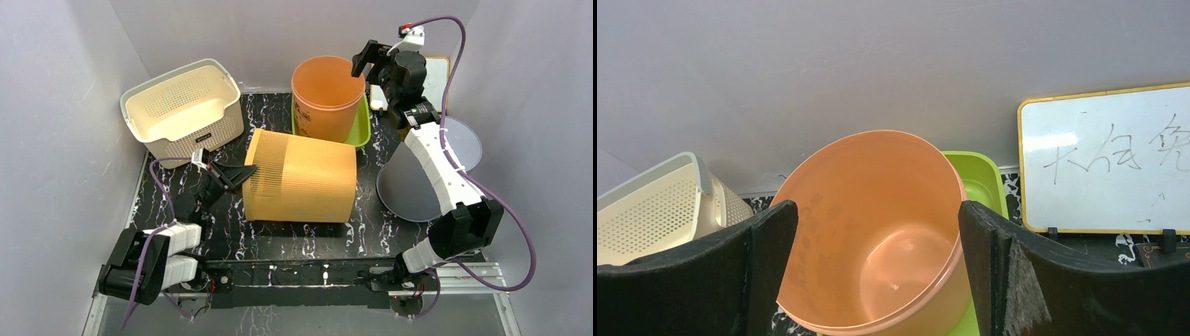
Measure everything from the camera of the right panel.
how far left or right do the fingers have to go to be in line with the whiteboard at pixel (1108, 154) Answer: Something like 33.2 centimeters to the right.
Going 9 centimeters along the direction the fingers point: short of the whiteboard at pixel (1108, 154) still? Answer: yes
